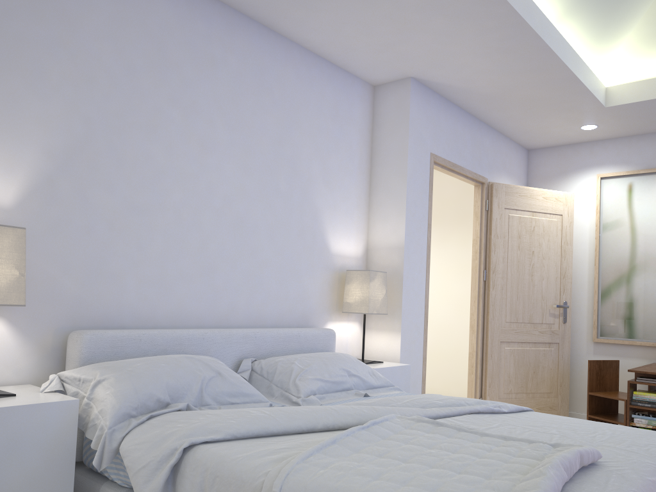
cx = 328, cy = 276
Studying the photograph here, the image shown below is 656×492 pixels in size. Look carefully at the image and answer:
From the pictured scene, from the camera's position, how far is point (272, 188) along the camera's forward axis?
323 cm

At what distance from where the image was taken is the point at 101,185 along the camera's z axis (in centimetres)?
244

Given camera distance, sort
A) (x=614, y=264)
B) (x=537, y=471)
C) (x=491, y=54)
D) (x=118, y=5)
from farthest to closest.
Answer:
(x=614, y=264), (x=491, y=54), (x=118, y=5), (x=537, y=471)

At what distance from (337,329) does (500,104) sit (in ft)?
6.89

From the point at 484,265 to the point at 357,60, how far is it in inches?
79.0

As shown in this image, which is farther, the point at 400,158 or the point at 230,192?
the point at 400,158

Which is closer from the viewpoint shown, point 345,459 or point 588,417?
point 345,459

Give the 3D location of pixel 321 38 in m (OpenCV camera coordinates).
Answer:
(-0.04, -1.38, 3.30)

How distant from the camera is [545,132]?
485cm

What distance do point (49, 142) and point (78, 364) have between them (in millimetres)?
896

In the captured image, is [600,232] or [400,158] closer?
[400,158]

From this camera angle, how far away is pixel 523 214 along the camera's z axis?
4769 millimetres

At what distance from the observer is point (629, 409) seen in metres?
3.90

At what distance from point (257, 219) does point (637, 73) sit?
3066mm

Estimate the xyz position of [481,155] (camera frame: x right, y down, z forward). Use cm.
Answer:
(125, -99, 462)

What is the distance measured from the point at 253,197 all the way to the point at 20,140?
121cm

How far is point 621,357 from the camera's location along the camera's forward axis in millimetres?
4770

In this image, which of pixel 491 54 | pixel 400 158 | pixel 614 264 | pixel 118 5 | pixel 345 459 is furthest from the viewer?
pixel 614 264

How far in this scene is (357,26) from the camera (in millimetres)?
3139

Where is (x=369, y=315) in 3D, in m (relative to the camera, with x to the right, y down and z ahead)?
(0.29, 0.27, 3.88)

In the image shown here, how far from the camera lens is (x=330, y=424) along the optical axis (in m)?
2.03

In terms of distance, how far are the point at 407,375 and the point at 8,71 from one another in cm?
263

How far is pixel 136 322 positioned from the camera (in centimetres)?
258
